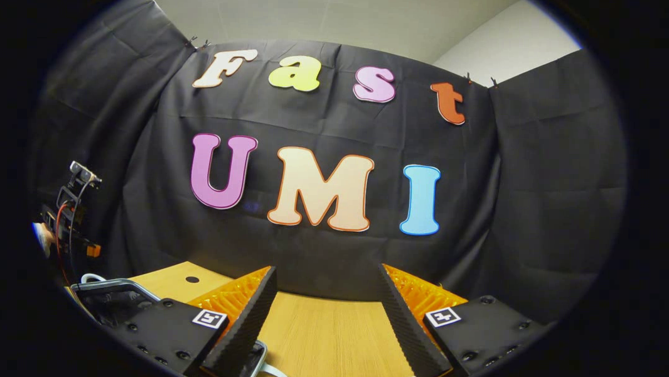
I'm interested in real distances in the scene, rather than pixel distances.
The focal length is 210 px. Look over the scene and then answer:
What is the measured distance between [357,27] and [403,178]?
95.59 inches

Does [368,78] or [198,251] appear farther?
[368,78]

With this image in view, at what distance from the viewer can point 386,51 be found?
2145 mm

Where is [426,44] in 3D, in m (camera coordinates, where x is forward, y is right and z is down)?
(1.798, 1.264, -2.147)

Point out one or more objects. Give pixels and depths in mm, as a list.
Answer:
- black cloth booth wall [328,249]: 703 mm

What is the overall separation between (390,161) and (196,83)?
1091mm

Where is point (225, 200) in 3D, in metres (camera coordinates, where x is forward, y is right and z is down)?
(0.673, -0.407, 0.054)

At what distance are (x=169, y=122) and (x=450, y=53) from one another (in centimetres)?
305.6

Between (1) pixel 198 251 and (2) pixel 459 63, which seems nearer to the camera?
(1) pixel 198 251

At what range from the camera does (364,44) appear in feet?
6.789

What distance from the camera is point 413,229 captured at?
74.8 centimetres

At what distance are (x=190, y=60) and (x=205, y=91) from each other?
45.8 cm

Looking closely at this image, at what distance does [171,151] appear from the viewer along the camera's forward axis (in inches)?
26.53

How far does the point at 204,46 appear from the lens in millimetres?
806

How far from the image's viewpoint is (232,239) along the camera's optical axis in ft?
2.199

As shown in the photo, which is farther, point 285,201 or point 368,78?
point 368,78

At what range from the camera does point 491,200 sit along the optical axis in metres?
0.820

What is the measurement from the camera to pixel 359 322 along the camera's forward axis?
1.809 feet
